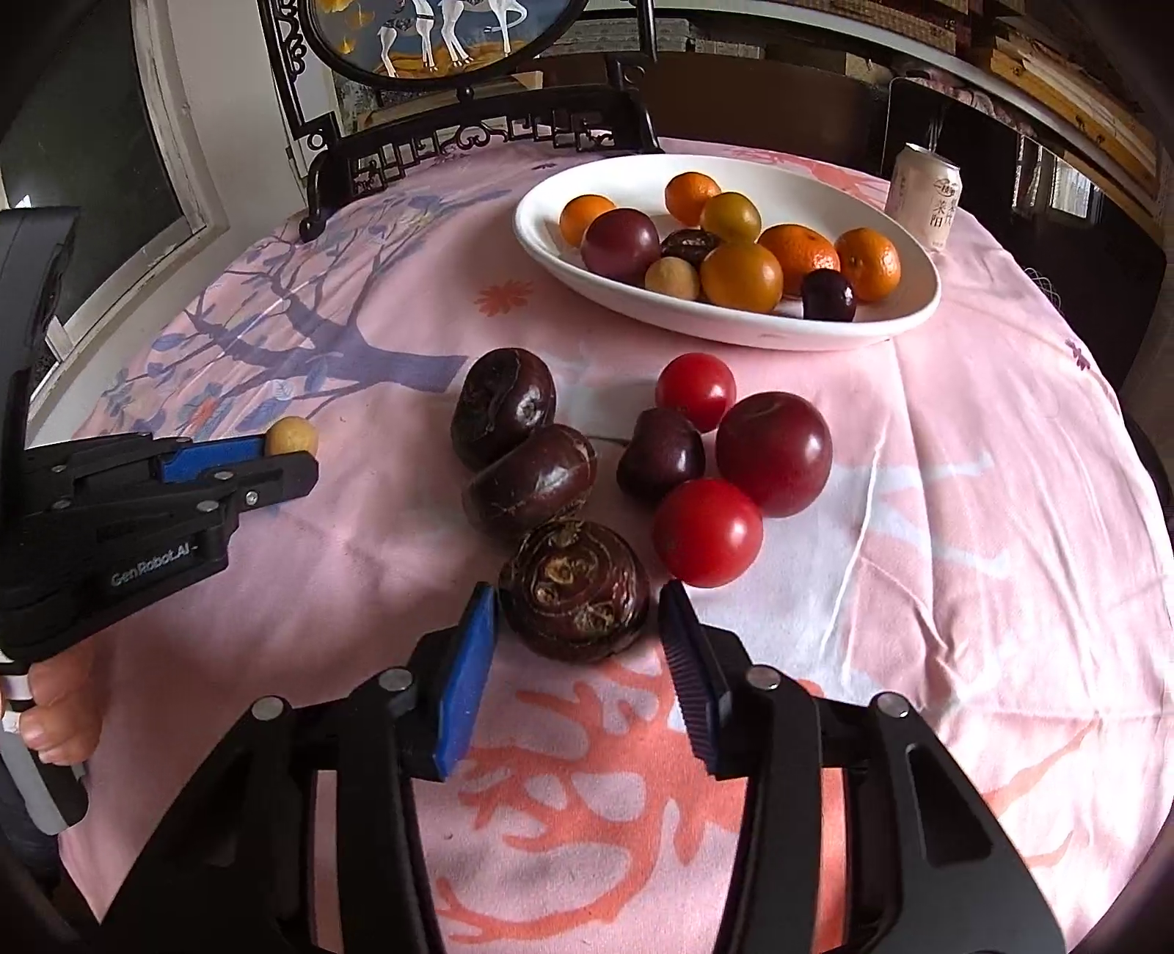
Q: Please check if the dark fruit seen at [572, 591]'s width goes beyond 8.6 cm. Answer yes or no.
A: no
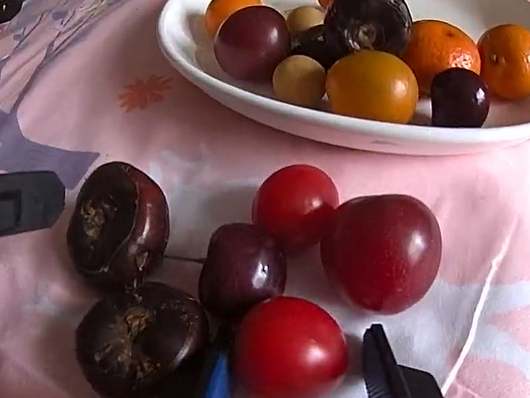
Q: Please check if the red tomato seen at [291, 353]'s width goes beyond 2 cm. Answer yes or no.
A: yes
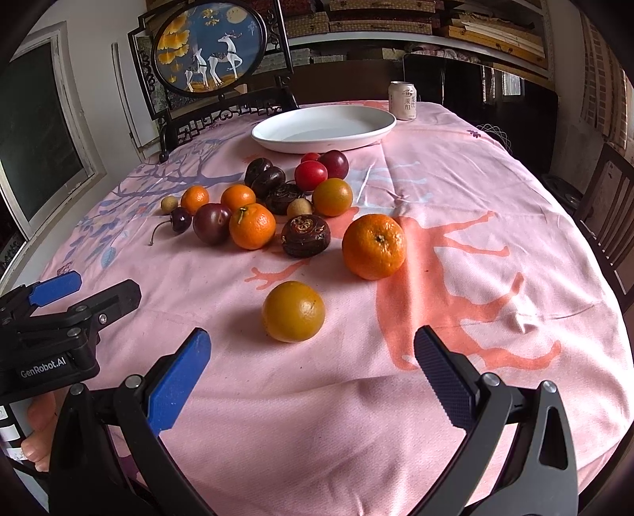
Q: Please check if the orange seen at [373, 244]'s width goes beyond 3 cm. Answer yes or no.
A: yes
